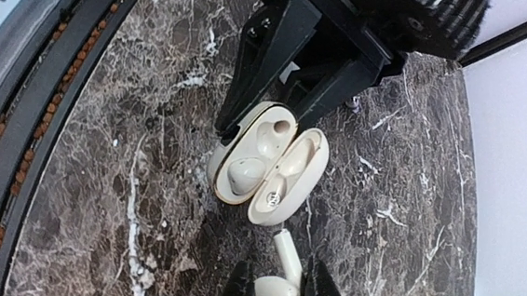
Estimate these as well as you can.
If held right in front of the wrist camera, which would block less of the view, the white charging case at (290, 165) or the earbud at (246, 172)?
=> the earbud
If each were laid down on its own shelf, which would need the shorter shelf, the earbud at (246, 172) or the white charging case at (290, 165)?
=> the earbud
